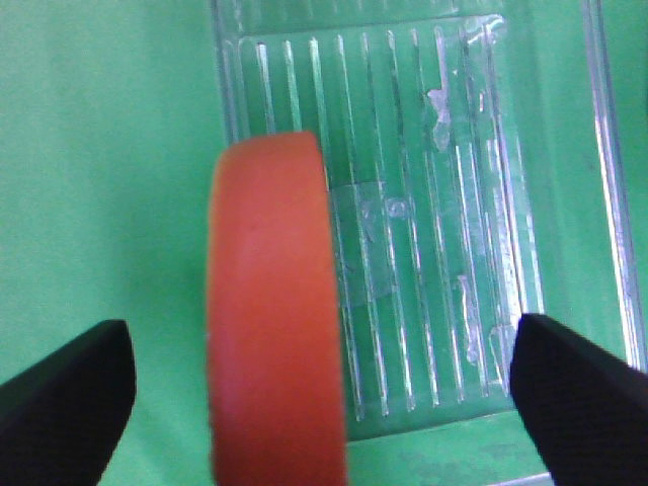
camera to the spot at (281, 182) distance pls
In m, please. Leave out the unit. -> 0.084
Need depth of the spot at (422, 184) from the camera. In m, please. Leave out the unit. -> 0.218
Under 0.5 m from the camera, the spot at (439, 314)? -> Yes
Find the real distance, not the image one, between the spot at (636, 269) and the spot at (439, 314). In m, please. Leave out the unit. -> 0.096
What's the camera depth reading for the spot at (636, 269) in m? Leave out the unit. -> 0.232
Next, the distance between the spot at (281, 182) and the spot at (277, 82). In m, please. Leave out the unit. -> 0.137
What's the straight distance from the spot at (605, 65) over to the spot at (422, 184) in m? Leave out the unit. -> 0.104
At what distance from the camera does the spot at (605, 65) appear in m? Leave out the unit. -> 0.233
